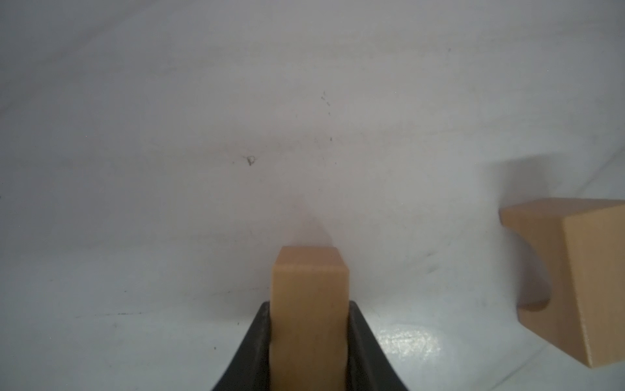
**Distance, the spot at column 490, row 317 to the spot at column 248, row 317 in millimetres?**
126

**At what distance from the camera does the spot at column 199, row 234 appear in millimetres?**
114

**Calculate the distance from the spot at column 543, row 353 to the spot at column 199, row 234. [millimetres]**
189

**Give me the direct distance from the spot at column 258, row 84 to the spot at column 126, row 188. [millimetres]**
85

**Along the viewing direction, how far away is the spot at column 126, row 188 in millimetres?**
114

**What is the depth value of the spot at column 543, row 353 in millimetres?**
115

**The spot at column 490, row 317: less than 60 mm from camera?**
No.

